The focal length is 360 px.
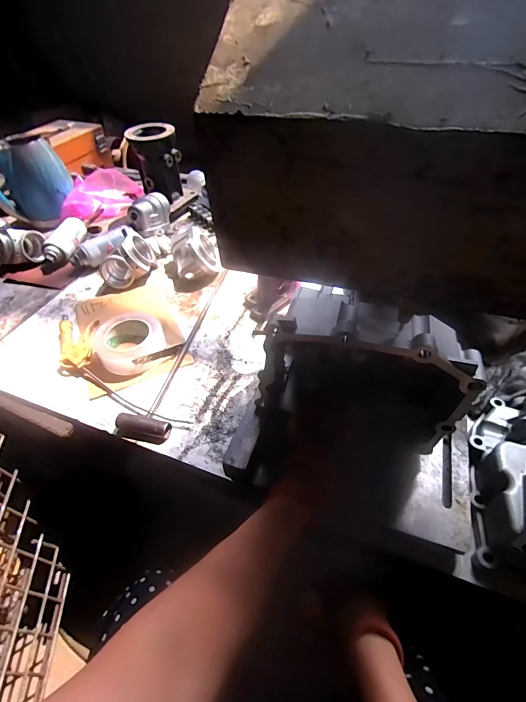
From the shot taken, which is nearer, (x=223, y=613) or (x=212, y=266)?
(x=223, y=613)

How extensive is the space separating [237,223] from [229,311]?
509mm

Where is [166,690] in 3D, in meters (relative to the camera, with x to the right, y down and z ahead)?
(-0.061, 0.217, 0.233)

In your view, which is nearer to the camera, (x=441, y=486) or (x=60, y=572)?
(x=441, y=486)

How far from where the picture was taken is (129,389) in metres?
0.630

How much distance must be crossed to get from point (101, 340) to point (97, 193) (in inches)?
24.09

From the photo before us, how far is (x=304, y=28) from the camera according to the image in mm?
202

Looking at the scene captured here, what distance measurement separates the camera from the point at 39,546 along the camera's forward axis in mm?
672

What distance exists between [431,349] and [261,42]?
28.3 cm

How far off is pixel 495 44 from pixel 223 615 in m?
0.399

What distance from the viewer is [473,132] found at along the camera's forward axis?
0.548 feet

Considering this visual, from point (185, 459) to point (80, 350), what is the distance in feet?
0.996

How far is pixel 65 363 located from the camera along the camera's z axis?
0.654m

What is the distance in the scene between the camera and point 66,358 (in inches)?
25.69

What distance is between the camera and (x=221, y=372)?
2.124 feet

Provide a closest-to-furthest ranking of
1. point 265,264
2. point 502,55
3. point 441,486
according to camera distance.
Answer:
point 502,55 → point 265,264 → point 441,486

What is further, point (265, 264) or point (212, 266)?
point (212, 266)

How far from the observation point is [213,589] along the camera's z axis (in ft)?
0.974

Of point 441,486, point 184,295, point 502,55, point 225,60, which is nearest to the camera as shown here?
point 502,55

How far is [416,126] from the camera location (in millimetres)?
173

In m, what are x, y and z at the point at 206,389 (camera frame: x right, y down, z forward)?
(-0.097, 0.065, 0.626)

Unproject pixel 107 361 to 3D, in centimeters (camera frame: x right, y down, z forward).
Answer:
(-27.5, 1.8, 64.3)

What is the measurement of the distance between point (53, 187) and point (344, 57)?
1.048 metres
